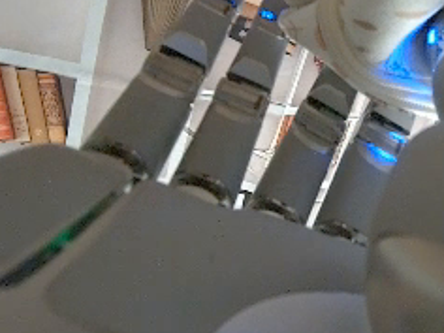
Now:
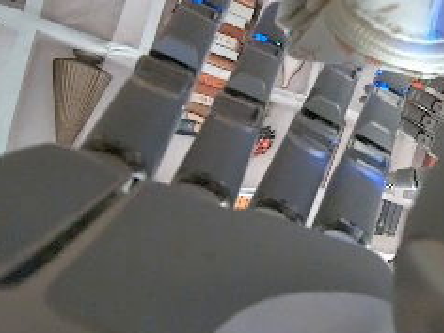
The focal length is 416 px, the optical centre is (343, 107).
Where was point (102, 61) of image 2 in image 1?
out of view
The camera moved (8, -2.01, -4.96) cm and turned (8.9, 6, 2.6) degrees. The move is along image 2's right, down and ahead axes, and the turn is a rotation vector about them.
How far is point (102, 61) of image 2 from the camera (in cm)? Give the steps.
Match in image 1: out of view, so can't triangulate
Estimated depth: about 63.1 cm
